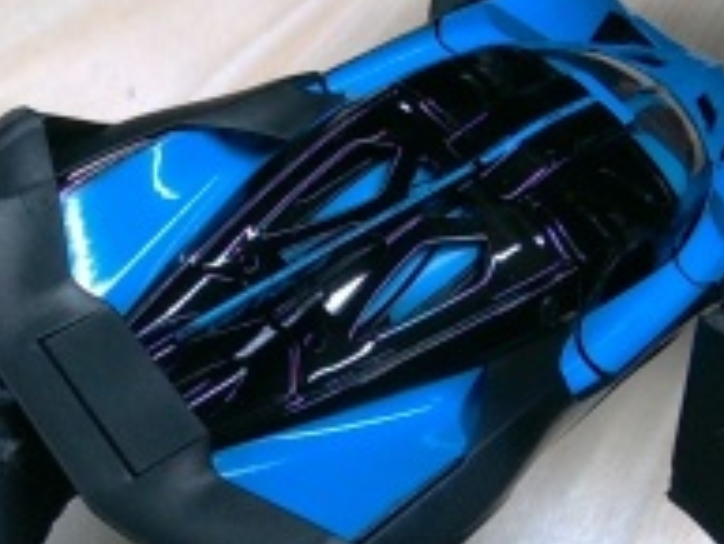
In this image, the depth of pixel (414, 95) is roughly 10.5 cm.
The distance separating pixel (407, 159) and pixel (467, 429) is roughly 3.4 cm.
Straight-line distance, pixel (286, 508) to pixel (84, 317): 2.6 cm.
Of pixel (286, 508) and pixel (407, 159), the more distant from the viewpoint is pixel (407, 159).
Pixel (84, 317) lies at roughly 7.5 cm from the camera.
